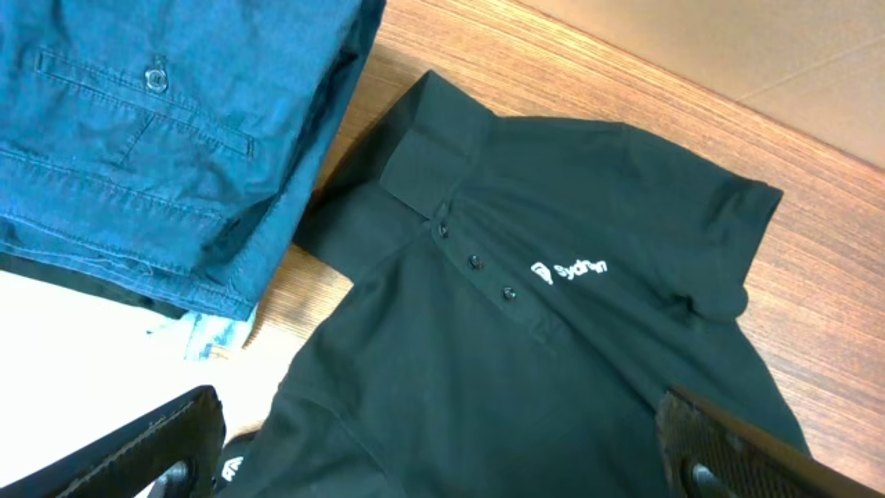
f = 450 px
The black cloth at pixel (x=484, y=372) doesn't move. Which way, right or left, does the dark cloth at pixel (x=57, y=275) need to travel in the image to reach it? Right
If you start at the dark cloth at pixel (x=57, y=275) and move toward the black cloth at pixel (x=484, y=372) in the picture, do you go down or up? Down
